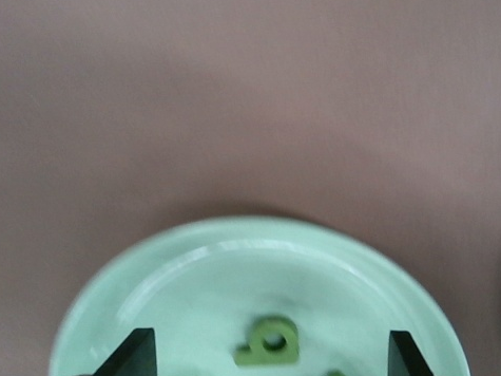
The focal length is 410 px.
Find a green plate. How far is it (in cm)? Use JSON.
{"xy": [196, 282], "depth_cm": 19.6}
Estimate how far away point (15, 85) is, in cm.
18.3
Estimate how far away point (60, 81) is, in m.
0.18
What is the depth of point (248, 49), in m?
0.18
